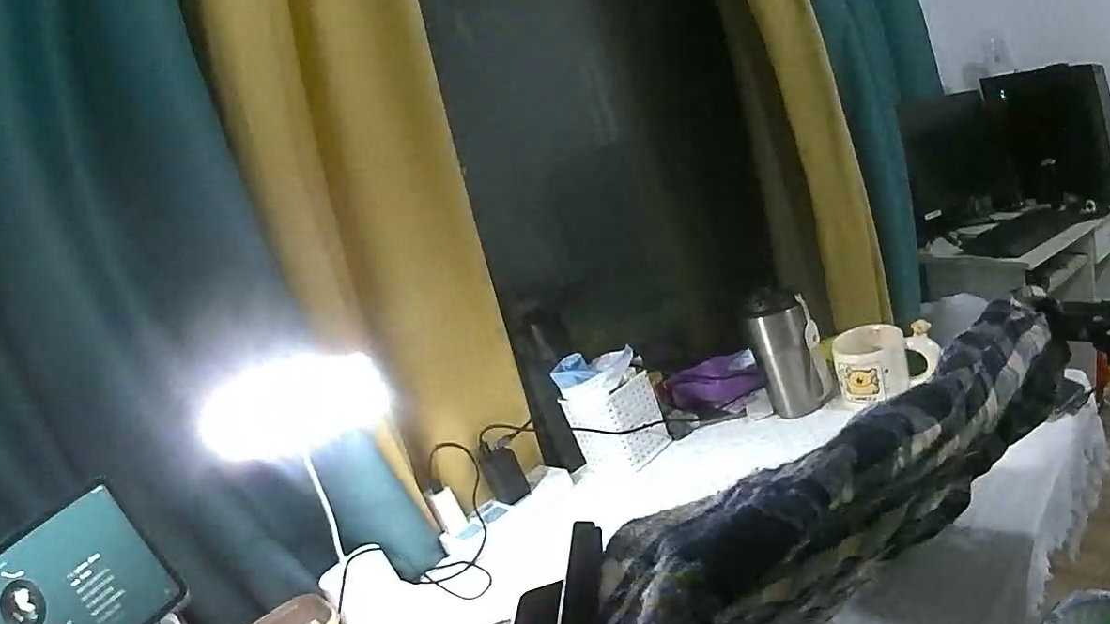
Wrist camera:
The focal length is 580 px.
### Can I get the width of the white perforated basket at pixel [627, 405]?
120 millimeters.

